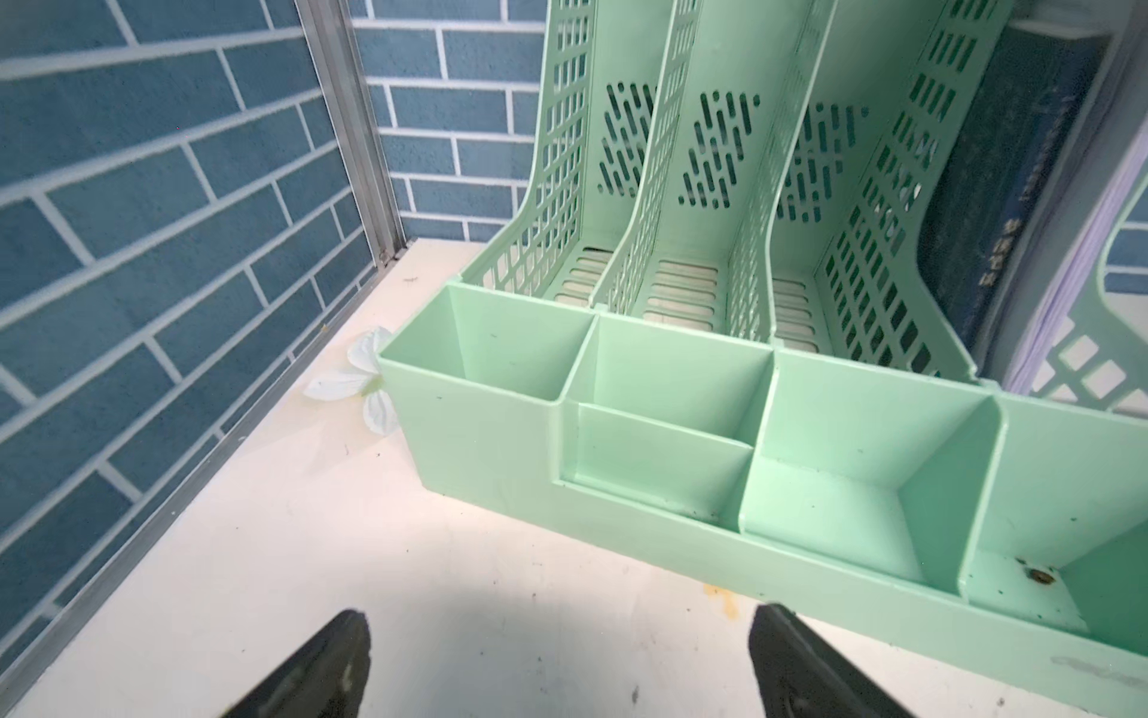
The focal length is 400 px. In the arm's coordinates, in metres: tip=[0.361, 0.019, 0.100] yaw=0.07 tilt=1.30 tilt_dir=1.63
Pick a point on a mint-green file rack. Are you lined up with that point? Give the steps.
Mint-green file rack: pixel (683, 405)
Spot straight below the gripper: (557, 708)
Gap right in the picture ≈ 0.065 m
Gap up in the picture ≈ 0.111 m
Picture right, in the arm's axes = (cos(yaw), sin(yaw)) = (cos(0.07), sin(0.07)) = (0.998, 0.070)
Picture up, in the arm's axes = (-sin(yaw), cos(yaw)) = (-0.070, 0.998)
Move = gap right * picture right + gap up * picture up = 0.065 * (0.998, 0.070) + 0.111 * (-0.070, 0.998) = (0.057, 0.115) m
Target = tip + move = (0.361, 0.019) + (0.057, 0.115) = (0.418, 0.134) m
Distance to move = sqrt(0.057^2 + 0.115^2) = 0.128 m
Lined up (within 0.02 m)? 0.128 >= 0.02, so no
